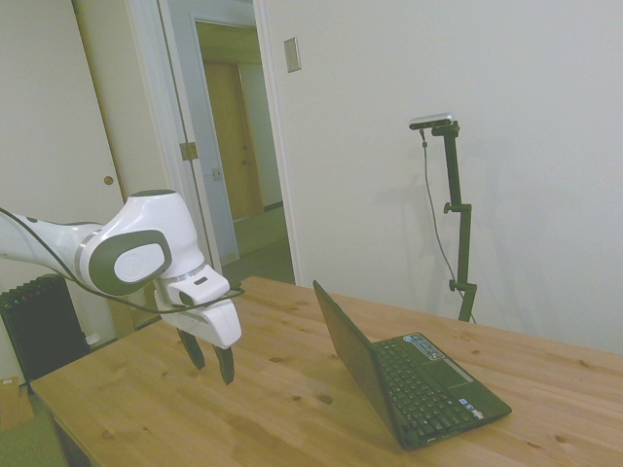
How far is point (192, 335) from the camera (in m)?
0.709
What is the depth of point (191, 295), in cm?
57.7
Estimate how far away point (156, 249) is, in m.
0.540
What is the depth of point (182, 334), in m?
0.704
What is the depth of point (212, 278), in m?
0.610
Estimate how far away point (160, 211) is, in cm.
56.2
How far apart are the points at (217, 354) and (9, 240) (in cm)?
33.7
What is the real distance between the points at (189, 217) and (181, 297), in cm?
12.4
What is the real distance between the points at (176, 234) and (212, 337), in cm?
17.2
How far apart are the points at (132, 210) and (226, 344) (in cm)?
24.5
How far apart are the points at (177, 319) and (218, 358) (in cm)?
10.3
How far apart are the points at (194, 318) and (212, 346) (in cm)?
5.8
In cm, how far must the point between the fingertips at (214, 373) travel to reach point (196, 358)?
4.6
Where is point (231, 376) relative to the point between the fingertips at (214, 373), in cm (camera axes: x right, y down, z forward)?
3.7, -0.7, -3.3
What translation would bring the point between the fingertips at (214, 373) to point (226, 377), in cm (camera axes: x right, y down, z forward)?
3.1, -0.7, -4.2
